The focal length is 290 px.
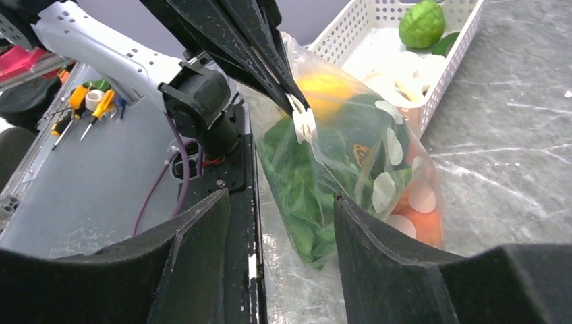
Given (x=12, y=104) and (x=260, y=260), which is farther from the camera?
(x=12, y=104)

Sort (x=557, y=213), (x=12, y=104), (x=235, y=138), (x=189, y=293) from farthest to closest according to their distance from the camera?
(x=12, y=104) → (x=235, y=138) → (x=557, y=213) → (x=189, y=293)

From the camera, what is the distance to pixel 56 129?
2.314ft

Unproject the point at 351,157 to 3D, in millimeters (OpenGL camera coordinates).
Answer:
(42, 2, -204)

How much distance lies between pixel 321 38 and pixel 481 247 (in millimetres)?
373

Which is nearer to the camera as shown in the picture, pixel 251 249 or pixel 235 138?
pixel 251 249

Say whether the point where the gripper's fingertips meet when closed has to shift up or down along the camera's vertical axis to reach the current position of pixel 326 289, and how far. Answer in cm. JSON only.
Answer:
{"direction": "down", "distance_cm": 12.2}

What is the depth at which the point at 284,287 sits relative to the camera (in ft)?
1.096

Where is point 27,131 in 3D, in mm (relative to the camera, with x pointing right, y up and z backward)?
(-804, 89, -882)

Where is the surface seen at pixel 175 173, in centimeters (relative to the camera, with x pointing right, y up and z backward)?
(-19.6, -2.2, -49.3)

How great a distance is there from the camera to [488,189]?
1.091ft

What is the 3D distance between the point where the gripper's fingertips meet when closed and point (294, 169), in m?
0.068

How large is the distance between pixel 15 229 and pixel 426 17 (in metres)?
0.819

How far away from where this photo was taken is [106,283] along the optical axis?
51mm

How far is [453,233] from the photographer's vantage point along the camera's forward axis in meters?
0.314

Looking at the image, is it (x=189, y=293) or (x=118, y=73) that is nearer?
(x=189, y=293)

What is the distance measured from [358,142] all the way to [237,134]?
0.310 m

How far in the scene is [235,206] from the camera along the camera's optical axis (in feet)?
1.393

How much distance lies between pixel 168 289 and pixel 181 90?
357mm

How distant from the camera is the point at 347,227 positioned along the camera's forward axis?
10.7 cm

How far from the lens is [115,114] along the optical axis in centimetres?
69.3

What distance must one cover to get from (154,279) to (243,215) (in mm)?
347

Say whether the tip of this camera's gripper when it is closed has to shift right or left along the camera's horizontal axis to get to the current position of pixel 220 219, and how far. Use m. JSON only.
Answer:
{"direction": "left", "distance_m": 0.025}

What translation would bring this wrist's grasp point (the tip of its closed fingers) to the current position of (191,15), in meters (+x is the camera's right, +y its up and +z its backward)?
(-0.050, 0.099, -0.012)

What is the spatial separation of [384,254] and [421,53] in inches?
20.37

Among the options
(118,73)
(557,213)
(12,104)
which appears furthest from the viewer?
(12,104)

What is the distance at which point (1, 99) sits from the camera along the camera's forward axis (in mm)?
1242
